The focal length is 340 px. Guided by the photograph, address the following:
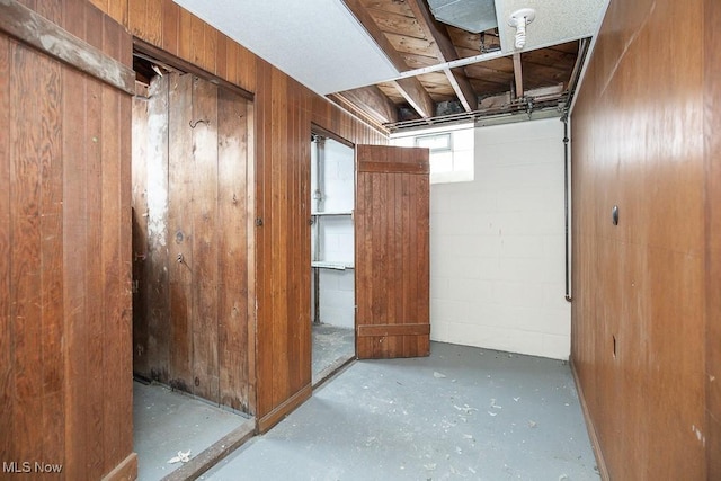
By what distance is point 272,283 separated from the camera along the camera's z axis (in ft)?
7.18

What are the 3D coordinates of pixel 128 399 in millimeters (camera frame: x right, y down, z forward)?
(-982, 674, 1441)

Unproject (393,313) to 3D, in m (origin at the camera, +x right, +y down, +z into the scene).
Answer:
(0.32, 0.70, 3.24)

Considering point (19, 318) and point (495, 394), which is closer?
point (19, 318)

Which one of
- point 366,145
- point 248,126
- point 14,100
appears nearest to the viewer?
point 14,100

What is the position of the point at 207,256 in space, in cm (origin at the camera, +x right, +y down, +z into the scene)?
(-102, 11, 227)

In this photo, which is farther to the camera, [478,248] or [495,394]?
[478,248]

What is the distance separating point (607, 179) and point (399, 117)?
263 cm

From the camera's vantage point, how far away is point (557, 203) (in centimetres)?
315

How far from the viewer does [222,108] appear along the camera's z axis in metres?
2.19

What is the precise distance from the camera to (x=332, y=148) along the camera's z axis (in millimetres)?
4285

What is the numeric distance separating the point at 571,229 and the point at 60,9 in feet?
11.3

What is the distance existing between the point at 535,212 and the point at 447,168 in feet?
3.24

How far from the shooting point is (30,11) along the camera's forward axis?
1036 millimetres

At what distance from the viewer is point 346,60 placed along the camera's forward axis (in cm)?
213

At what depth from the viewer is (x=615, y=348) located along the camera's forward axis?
1.45m

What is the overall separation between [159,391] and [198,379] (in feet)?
1.34

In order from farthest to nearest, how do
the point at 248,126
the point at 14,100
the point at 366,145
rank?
the point at 366,145 → the point at 248,126 → the point at 14,100

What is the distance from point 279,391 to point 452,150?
2.85 meters

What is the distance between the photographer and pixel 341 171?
425 cm

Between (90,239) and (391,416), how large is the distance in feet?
6.36

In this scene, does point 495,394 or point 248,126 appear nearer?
point 248,126

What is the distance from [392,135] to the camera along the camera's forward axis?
3.91 metres
